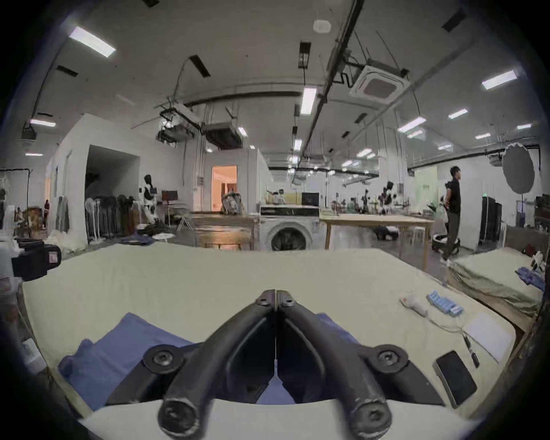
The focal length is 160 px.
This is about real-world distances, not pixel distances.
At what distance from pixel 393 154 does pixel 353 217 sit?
19.386 feet

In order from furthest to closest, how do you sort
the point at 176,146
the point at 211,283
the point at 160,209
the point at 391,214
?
the point at 176,146 → the point at 160,209 → the point at 391,214 → the point at 211,283

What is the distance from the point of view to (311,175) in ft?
26.597

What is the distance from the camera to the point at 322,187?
8084 mm

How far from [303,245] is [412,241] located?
3.562m

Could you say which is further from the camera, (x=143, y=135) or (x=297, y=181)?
(x=297, y=181)

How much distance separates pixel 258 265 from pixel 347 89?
22.050 feet

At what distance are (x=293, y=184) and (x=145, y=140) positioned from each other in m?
6.904

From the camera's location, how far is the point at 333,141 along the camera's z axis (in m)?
7.641

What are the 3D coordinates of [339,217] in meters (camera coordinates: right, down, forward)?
(0.705, -0.028, 1.708)

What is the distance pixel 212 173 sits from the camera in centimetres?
652.2

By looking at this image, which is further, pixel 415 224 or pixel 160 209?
pixel 160 209

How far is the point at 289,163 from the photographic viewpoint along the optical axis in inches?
325.94

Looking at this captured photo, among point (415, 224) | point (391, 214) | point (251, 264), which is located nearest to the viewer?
point (251, 264)

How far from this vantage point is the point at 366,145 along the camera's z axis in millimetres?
6732

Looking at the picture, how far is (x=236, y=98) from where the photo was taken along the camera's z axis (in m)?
3.496

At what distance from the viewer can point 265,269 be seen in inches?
30.20

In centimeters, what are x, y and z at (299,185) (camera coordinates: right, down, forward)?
(128.3, -181.0, 825.7)

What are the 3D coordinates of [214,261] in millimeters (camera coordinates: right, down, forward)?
(-334, 228, 836)

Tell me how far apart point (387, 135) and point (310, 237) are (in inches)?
265.46

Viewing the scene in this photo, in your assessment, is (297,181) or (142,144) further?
(297,181)

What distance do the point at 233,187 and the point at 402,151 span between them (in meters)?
7.473

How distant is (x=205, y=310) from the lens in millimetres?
429
